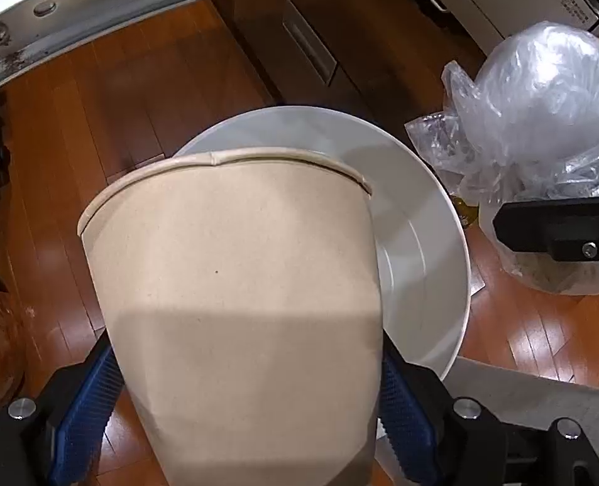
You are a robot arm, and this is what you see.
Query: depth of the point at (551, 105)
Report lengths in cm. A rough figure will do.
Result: 9 cm.
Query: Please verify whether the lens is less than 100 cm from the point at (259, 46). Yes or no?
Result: Yes.
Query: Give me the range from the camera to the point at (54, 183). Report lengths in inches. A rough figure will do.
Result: 29 in.
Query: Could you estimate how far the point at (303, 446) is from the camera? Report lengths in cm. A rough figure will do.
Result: 7 cm.
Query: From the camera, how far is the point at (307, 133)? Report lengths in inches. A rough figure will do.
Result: 13 in.
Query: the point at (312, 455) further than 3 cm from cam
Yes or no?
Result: Yes.
